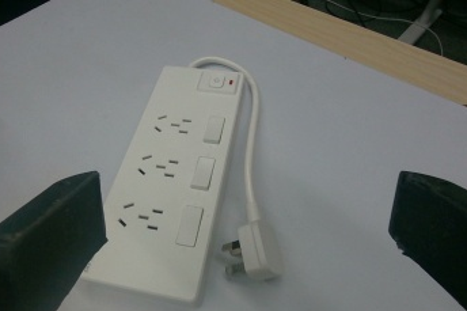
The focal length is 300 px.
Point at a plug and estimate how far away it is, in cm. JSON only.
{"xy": [255, 247], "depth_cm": 19.2}
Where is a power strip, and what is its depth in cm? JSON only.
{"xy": [164, 196], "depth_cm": 22.5}
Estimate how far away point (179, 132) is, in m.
0.258
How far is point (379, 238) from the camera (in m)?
0.223
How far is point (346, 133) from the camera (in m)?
0.277
